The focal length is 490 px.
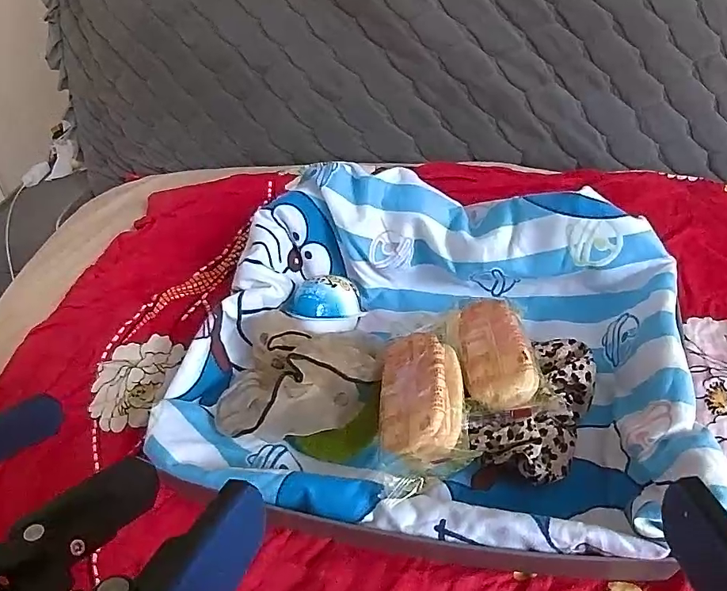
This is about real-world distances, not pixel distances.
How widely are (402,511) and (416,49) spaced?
0.496m

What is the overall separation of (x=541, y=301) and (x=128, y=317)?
1.134 ft

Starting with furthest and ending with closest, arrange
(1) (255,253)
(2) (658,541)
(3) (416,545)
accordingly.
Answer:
(1) (255,253)
(3) (416,545)
(2) (658,541)

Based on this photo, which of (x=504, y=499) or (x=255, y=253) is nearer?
(x=504, y=499)

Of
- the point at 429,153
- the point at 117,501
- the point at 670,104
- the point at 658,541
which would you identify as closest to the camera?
the point at 117,501

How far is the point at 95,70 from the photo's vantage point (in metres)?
0.636

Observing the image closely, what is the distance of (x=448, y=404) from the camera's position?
230 mm

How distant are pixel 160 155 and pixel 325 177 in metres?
0.458

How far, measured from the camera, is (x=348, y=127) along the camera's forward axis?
0.598 meters

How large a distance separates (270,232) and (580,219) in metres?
0.219

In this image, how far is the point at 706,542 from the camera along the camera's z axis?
0.070 metres

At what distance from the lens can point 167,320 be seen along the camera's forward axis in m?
0.396

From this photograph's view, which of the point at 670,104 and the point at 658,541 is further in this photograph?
the point at 670,104

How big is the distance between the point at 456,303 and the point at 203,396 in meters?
0.191

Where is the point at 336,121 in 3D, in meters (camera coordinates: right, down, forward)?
(-0.042, -0.221, 0.596)

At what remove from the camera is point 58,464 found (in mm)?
308

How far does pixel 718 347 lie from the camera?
0.876 feet

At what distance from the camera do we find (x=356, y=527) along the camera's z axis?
212mm

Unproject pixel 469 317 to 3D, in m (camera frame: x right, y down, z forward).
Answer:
(0.063, 0.013, 0.284)

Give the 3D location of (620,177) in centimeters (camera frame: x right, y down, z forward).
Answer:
(25.3, -12.6, 43.3)

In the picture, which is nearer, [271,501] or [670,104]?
[271,501]

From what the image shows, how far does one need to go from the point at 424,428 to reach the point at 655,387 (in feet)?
0.404

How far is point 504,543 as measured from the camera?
0.187 meters
